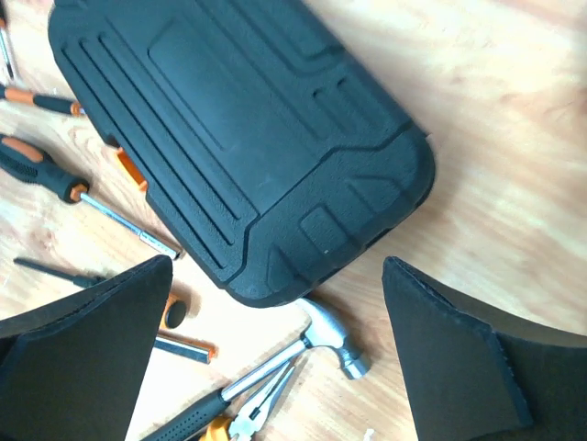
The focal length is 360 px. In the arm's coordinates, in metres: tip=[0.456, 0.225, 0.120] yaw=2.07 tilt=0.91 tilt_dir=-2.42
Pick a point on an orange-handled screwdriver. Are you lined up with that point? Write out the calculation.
Orange-handled screwdriver: pixel (64, 106)
Going straight down, the gripper lands at: (297, 257)
Offset right in the picture ~ -0.215 m
Offset up in the picture ~ 0.114 m
Picture right, in the arm's axes = (cos(yaw), sin(yaw)) = (cos(2.07), sin(2.07)) = (-0.479, 0.878)
Picture up, in the arm's axes = (-sin(yaw), cos(yaw)) = (-0.878, -0.479)
Move = offset right * picture right + offset up * picture up = -0.215 * (-0.479, 0.878) + 0.114 * (-0.878, -0.479) = (0.003, -0.243) m
Target = tip + move = (0.456, 0.225) + (0.003, -0.243) = (0.459, -0.018) m
Distance to move = sqrt(0.003**2 + (-0.243)**2) = 0.243 m
Lined up (within 0.02 m)? 0.243 >= 0.02, so no
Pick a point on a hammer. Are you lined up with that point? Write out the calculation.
Hammer: pixel (325, 331)
Going straight down, the gripper lands at: (297, 257)
Offset right in the picture ~ 0.004 m
Offset up in the picture ~ -0.053 m
Picture right, in the arm's axes = (cos(yaw), sin(yaw)) = (cos(2.07), sin(2.07)) = (-0.479, 0.878)
Picture up, in the arm's axes = (-sin(yaw), cos(yaw)) = (-0.878, -0.479)
Move = offset right * picture right + offset up * picture up = 0.004 * (-0.479, 0.878) + (-0.053) * (-0.878, -0.479) = (0.045, 0.029) m
Target = tip + move = (0.456, 0.225) + (0.045, 0.029) = (0.501, 0.254) m
Distance to move = sqrt(0.045**2 + 0.029**2) = 0.054 m
Lined up (within 0.02 m)? 0.054 >= 0.02, so no
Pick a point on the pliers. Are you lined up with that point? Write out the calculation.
Pliers: pixel (253, 413)
Going straight down, the gripper lands at: (297, 257)
Offset right in the picture ~ -0.046 m
Offset up in the picture ~ -0.115 m
Picture right, in the arm's axes = (cos(yaw), sin(yaw)) = (cos(2.07), sin(2.07)) = (-0.479, 0.878)
Picture up, in the arm's axes = (-sin(yaw), cos(yaw)) = (-0.878, -0.479)
Move = offset right * picture right + offset up * picture up = -0.046 * (-0.479, 0.878) + (-0.115) * (-0.878, -0.479) = (0.123, 0.015) m
Target = tip + move = (0.456, 0.225) + (0.123, 0.015) = (0.579, 0.240) m
Distance to move = sqrt(0.123**2 + 0.015**2) = 0.124 m
Lined up (within 0.02 m)? 0.124 >= 0.02, so no
